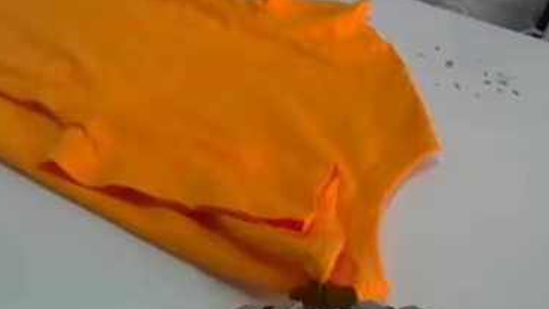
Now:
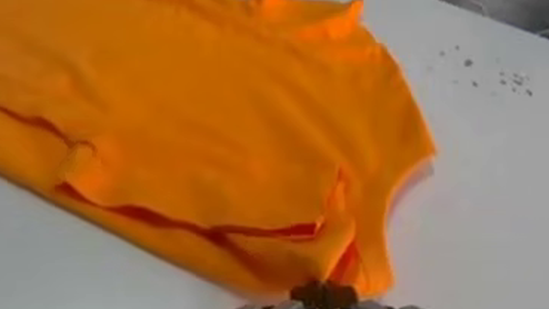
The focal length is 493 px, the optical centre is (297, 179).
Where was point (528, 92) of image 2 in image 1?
[514, 92]
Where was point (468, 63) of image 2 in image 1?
[448, 63]
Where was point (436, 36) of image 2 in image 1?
[416, 37]
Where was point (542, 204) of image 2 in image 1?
[538, 210]
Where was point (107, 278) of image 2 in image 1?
out of view
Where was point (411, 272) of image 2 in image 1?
[399, 296]
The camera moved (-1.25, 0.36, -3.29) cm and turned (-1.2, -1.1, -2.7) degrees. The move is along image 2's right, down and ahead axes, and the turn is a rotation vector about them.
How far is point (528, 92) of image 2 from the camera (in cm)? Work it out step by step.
In image 1: (514, 92)
Lens distortion: small
With the camera's turn undone = (514, 92) rotated by (1.2, 1.1, 2.7) degrees = (530, 91)
Parallax in x = 530 − 528 = 2 px, too small to triangulate
Estimated depth ≈ 51.3 cm
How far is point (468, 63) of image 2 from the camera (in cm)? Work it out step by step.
In image 1: (448, 63)
Lens distortion: small
With the camera's turn undone = (448, 63) rotated by (1.2, 1.1, 2.7) degrees = (465, 59)
Parallax in y = 59 − 63 = -4 px, too small to triangulate
Estimated depth ≈ 53.1 cm
